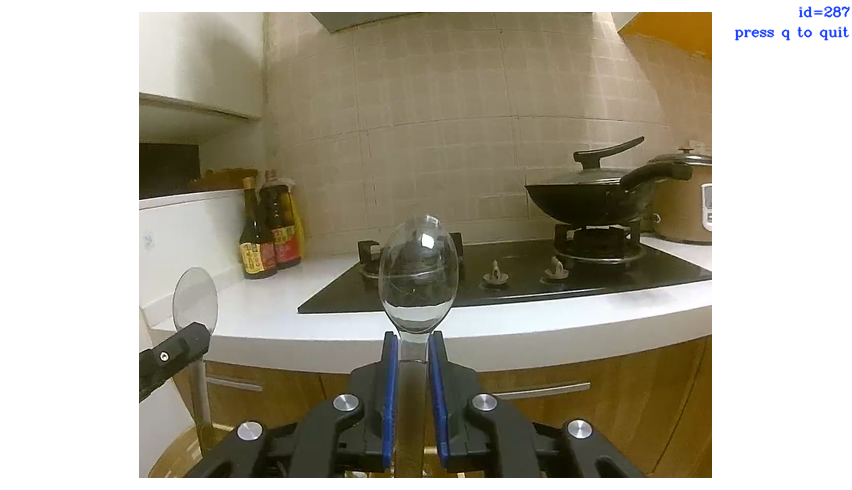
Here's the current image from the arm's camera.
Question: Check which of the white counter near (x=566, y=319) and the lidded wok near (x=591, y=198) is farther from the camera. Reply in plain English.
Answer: I'd go with the lidded wok.

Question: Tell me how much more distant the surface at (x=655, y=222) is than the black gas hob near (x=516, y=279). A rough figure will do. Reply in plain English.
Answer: 22 cm farther.

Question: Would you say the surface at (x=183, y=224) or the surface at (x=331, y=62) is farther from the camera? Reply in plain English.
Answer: The surface at (x=331, y=62).

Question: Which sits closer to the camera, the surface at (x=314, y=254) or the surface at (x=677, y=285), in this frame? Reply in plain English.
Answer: Closer: the surface at (x=677, y=285)

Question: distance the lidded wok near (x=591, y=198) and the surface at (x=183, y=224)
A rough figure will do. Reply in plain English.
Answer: roughly 86 cm

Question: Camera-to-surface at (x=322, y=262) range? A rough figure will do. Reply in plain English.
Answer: Maybe 85 cm.

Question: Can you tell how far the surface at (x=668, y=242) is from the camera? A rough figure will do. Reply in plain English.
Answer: Maybe 64 cm.

